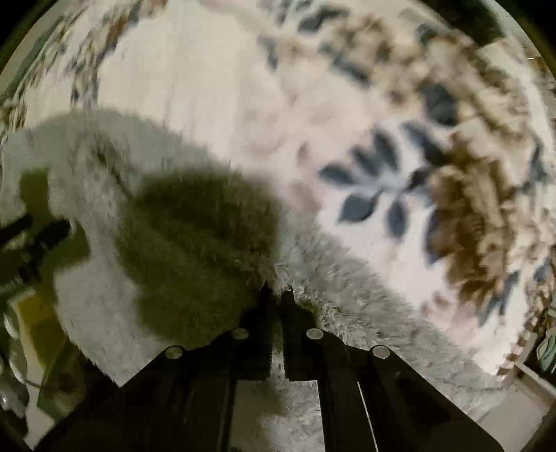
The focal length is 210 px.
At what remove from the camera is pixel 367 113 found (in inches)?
5.49

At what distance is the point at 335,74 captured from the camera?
0.455 feet

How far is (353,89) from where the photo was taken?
0.139m
